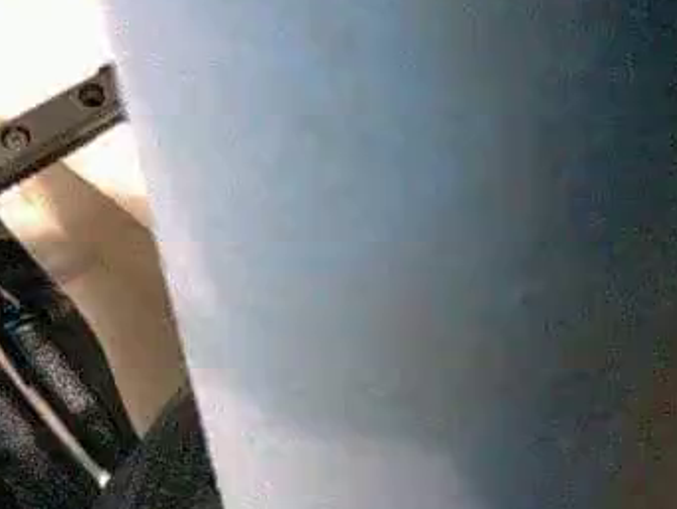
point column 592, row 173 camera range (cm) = 4.0
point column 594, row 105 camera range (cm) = 3.9
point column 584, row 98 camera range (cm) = 3.8
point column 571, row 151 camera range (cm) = 4.0
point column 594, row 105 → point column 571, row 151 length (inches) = 0.1
